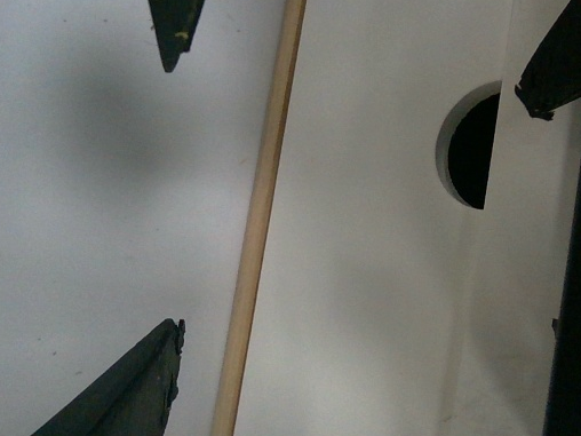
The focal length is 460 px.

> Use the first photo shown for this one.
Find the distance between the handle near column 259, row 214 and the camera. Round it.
~0.21 m
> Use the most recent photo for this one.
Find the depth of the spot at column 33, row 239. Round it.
~0.17 m
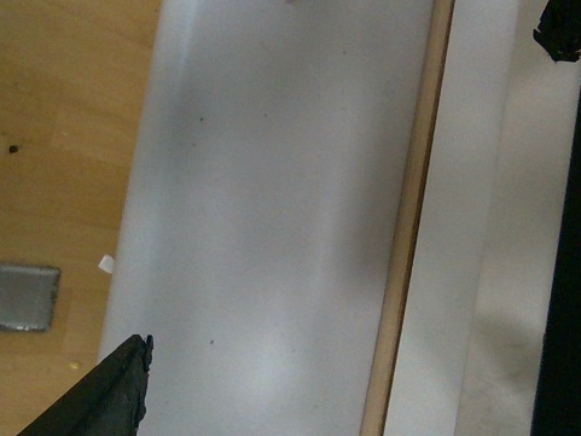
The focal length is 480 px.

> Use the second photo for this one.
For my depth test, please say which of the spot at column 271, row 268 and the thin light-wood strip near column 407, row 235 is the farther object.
the thin light-wood strip near column 407, row 235
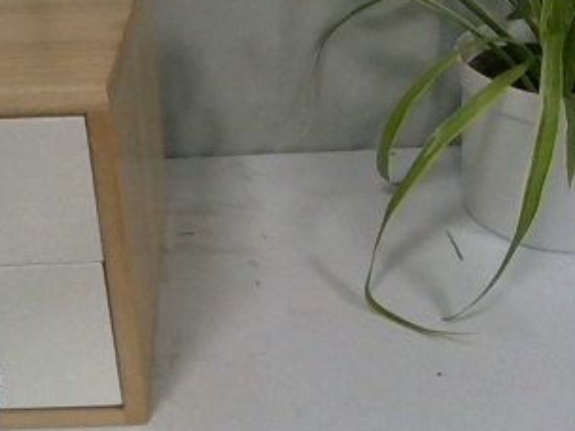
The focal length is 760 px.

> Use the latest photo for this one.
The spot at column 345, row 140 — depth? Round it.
~0.72 m
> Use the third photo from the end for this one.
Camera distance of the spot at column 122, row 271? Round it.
~0.18 m
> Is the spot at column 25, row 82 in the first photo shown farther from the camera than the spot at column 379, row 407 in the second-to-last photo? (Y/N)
N
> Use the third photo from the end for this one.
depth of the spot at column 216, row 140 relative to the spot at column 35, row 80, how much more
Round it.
~0.03 m
